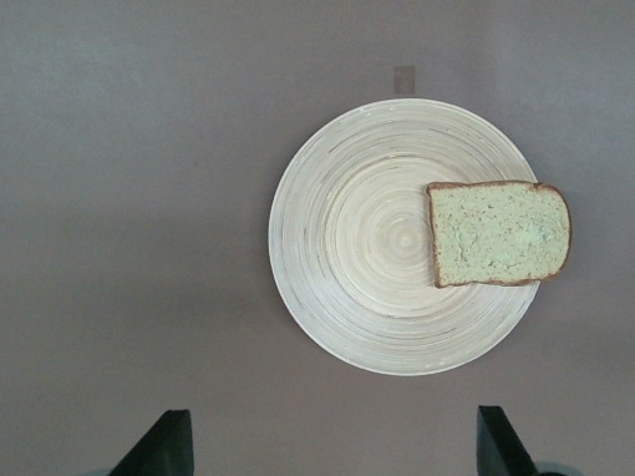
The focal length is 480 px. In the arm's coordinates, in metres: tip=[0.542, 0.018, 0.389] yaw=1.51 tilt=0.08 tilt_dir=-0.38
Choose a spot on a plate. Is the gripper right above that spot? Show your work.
Plate: at (351, 238)
Going straight down, the gripper lands at: (367, 232)
Gap right in the image ≈ -0.018 m
Gap up in the image ≈ -0.007 m
Image right, in the arm's axes = (cos(yaw), sin(yaw)) = (cos(1.51), sin(1.51)) = (0.061, 0.998)
Image up, in the arm's axes = (-sin(yaw), cos(yaw)) = (-0.998, 0.061)
Move = gap right · image right + gap up · image up = -0.018 · (0.061, 0.998) + (-0.007) · (-0.998, 0.061) = (0.006, -0.018) m
Goal = tip + move = (0.542, 0.018) + (0.006, -0.018) = (0.548, 0.000) m
Length of the move = √(0.006² + (-0.018)²) = 0.019 m
Lined up (within 0.02 m)? 0.019 < 0.02, so yes
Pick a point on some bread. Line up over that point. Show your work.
Bread: at (501, 232)
Going straight down, the gripper lands at: (367, 232)
Gap right in the image ≈ 0.141 m
Gap up in the image ≈ 0.005 m
Image right, in the arm's axes = (cos(yaw), sin(yaw)) = (cos(1.51), sin(1.51)) = (0.061, 0.998)
Image up, in the arm's axes = (-sin(yaw), cos(yaw)) = (-0.998, 0.061)
Move = gap right · image right + gap up · image up = 0.141 · (0.061, 0.998) + 0.005 · (-0.998, 0.061) = (0.004, 0.141) m
Goal = tip + move = (0.542, 0.018) + (0.004, 0.141) = (0.546, 0.159) m
Length of the move = √(0.004² + 0.141²) = 0.141 m
Lined up before moving (within 0.02 m)? 0.141 ≥ 0.02, so no
